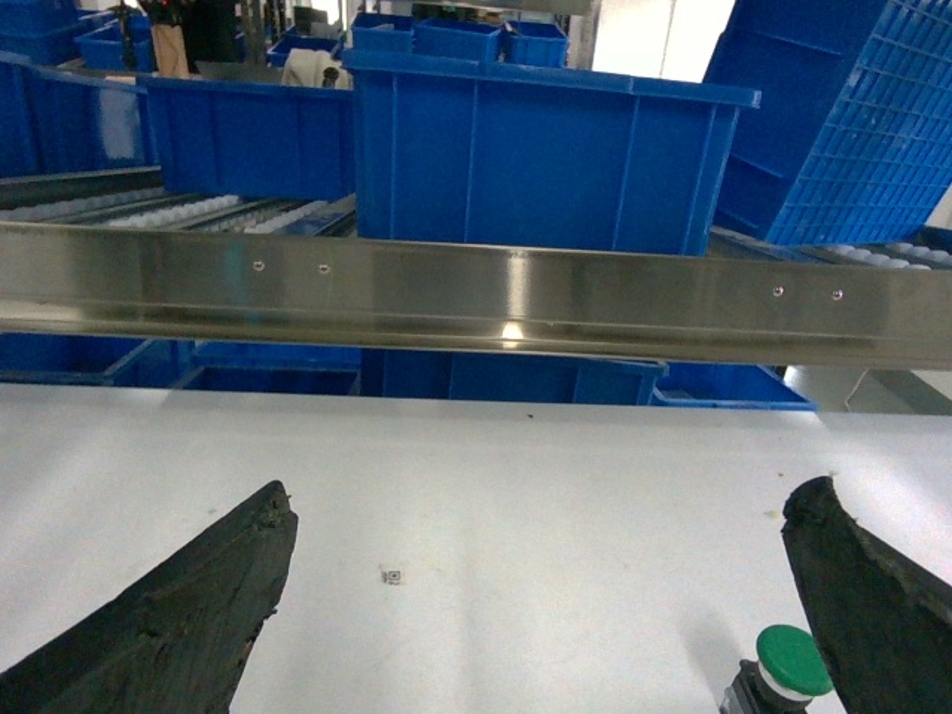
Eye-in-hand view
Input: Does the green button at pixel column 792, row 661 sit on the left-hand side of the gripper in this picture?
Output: Nope.
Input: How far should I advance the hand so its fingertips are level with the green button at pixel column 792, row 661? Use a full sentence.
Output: In the gripper's forward direction, the gap from the tips to the green button at pixel column 792, row 661 measures 108 millimeters.
